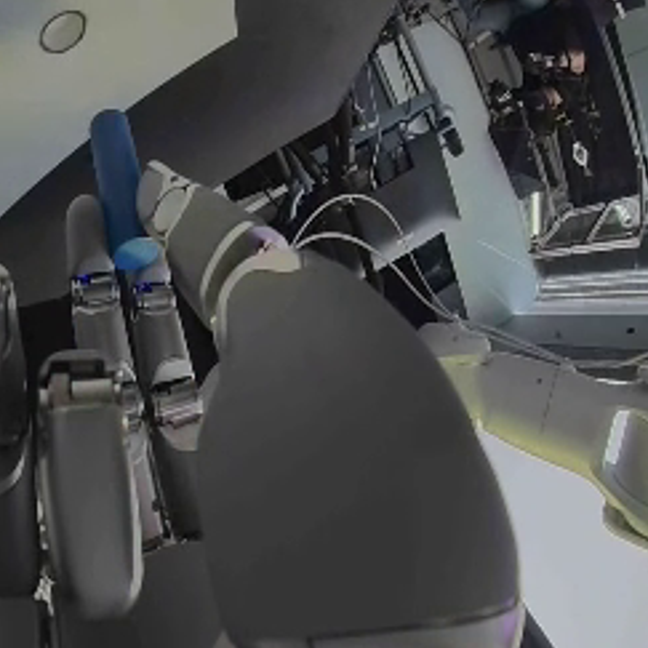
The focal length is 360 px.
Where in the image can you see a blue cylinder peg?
[113,174]

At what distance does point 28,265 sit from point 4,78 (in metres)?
0.307

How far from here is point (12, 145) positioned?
0.454 ft

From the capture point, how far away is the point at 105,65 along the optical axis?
0.481ft

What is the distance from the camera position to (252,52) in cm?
25.3

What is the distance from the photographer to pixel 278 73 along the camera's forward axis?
1.055 feet

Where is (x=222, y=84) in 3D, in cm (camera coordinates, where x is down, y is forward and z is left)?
(-16.5, 27.0, 7.9)

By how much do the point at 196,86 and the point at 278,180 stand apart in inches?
56.75

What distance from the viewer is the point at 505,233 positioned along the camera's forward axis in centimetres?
329.4

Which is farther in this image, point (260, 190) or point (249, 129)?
point (260, 190)

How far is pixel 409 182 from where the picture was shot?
5.120 ft

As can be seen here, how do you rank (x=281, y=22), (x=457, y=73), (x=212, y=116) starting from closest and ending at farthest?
1. (x=281, y=22)
2. (x=212, y=116)
3. (x=457, y=73)

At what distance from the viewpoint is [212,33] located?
19.5cm

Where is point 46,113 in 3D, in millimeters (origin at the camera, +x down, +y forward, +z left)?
(-95, 141, 145)

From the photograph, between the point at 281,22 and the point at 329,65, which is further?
the point at 329,65

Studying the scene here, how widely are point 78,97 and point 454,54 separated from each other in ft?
11.604

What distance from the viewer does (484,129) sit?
3.041m

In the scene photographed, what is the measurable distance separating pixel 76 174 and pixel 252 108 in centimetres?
20.2
